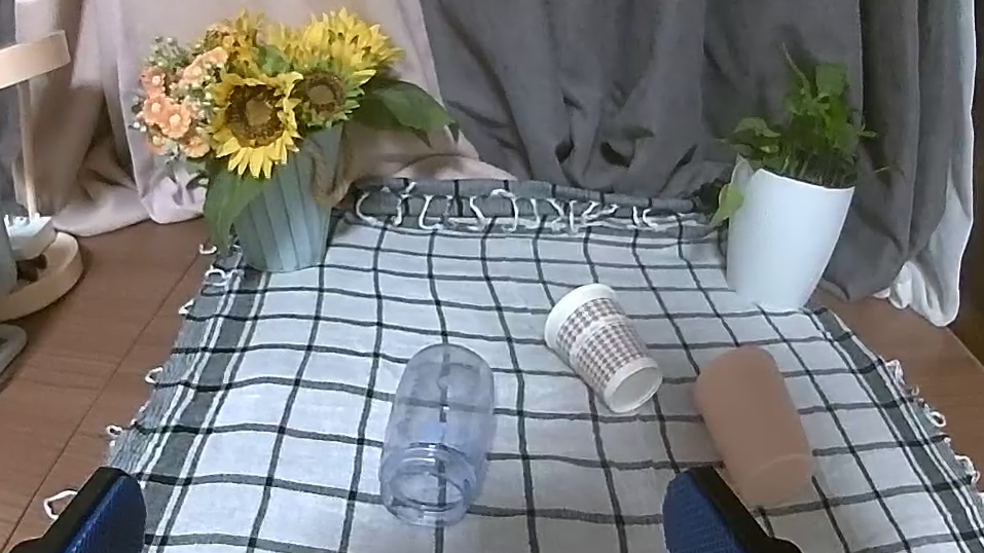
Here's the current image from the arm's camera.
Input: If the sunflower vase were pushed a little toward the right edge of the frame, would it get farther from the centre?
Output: No.
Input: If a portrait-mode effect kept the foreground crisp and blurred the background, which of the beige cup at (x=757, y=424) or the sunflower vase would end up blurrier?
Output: The sunflower vase.
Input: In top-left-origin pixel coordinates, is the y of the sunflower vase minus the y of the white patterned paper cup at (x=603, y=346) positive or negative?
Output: Negative.
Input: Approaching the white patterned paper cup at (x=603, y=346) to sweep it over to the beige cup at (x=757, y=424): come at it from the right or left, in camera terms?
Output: Left.
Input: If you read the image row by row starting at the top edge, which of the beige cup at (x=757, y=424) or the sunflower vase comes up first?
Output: The sunflower vase.
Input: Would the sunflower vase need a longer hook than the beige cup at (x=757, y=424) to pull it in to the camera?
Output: Yes.
